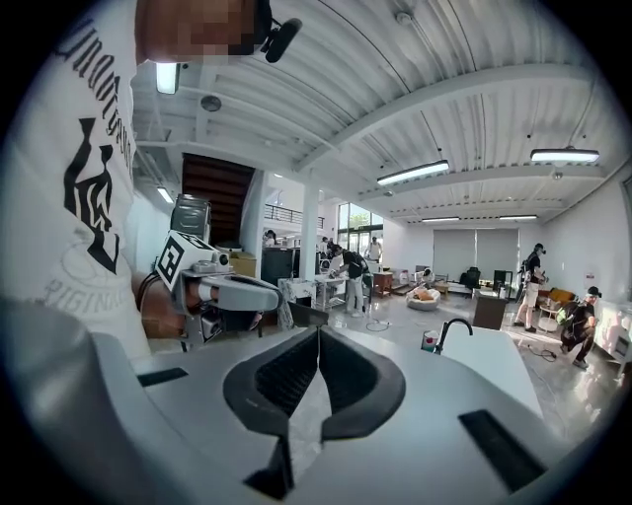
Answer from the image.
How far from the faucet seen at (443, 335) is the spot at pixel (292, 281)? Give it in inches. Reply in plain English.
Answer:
The direct distance between the spot at pixel (292, 281) and the faucet seen at (443, 335) works out to 79.9 in.
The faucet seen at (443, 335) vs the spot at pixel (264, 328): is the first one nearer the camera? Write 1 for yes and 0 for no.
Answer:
1
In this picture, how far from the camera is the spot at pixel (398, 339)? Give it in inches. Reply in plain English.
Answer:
The spot at pixel (398, 339) appears at a camera distance of 78.3 in.
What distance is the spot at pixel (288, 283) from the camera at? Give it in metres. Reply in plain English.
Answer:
The range from the camera to the spot at pixel (288, 283) is 2.163 m.
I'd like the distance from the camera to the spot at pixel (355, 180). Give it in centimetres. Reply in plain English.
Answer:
The spot at pixel (355, 180) appears at a camera distance of 312.1 cm.
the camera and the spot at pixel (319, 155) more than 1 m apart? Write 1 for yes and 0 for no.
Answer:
1
